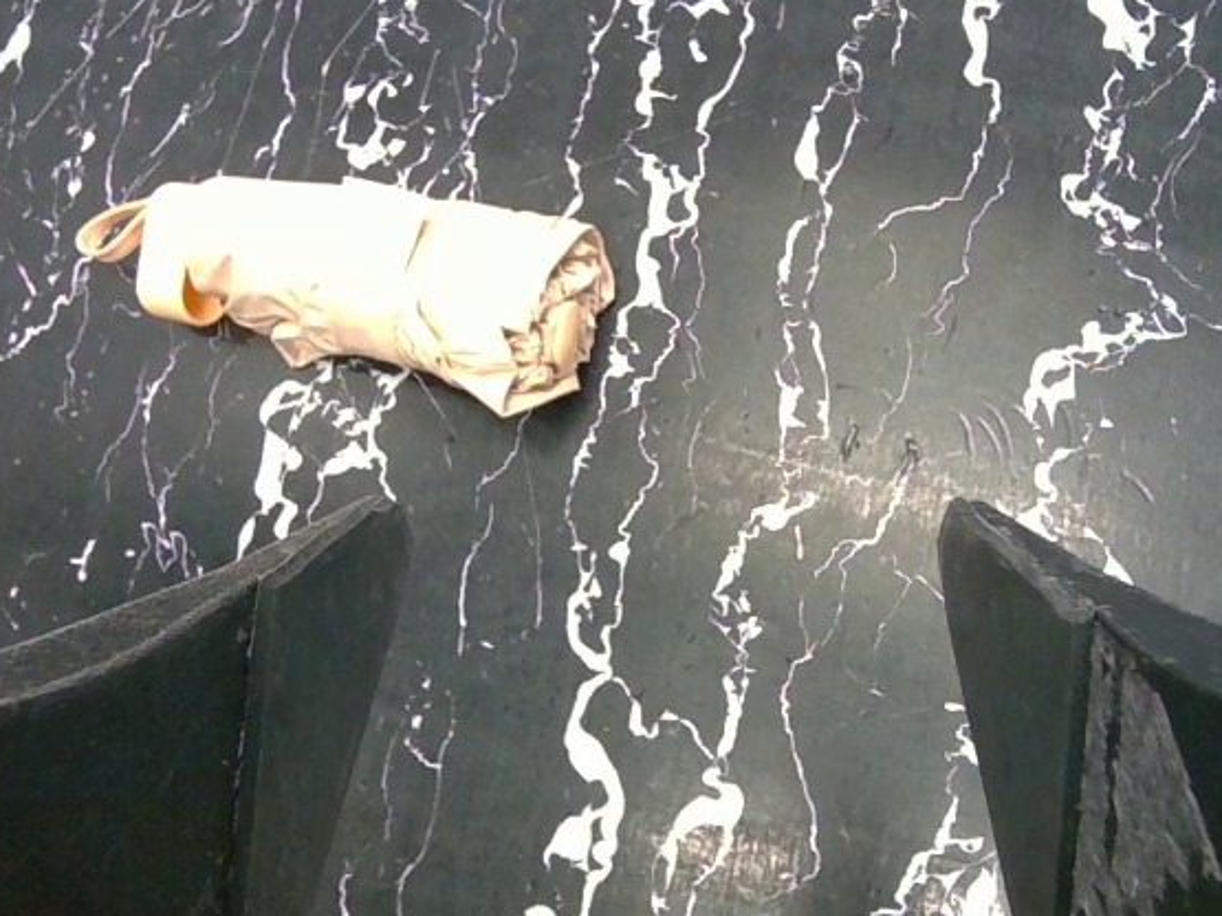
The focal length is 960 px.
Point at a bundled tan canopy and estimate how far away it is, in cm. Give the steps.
Location: (362, 269)
Edges: (328, 355), (361, 182)
Apparent size = sqrt((361 - 328)^2 + (355 - 182)^2) = 176 px
Real size ≈ 6.3 cm
Distance = focal length * real size / apparent size = 960 * 6.3 / 176 = 34.4 cm
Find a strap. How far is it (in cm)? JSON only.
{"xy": [108, 247], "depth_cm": 38.3}
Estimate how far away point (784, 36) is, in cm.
37.9
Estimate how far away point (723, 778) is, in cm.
31.8
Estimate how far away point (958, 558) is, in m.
0.14
